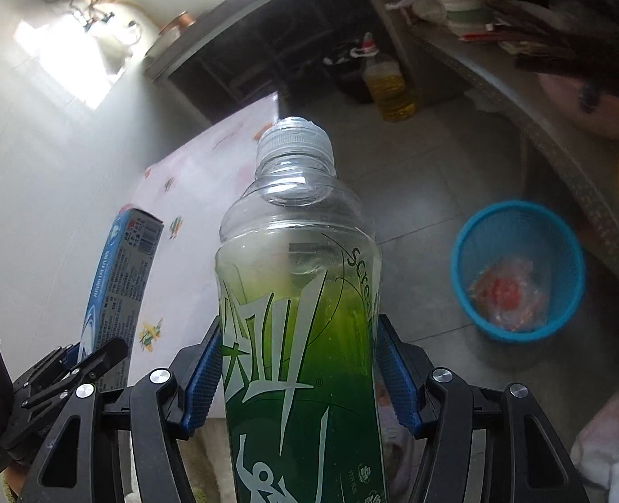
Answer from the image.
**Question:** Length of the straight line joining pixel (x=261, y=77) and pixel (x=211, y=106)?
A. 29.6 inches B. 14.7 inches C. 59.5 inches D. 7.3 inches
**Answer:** B

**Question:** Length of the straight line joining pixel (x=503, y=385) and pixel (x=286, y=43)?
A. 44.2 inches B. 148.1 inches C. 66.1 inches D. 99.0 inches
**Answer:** C

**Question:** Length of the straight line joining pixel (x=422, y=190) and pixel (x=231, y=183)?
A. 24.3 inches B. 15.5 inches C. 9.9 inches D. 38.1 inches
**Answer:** A

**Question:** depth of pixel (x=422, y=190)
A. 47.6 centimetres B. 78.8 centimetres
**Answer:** B

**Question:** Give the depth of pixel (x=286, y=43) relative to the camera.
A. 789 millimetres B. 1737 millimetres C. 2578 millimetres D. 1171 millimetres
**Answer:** D

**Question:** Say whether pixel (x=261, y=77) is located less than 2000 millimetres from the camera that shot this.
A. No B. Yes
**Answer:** B

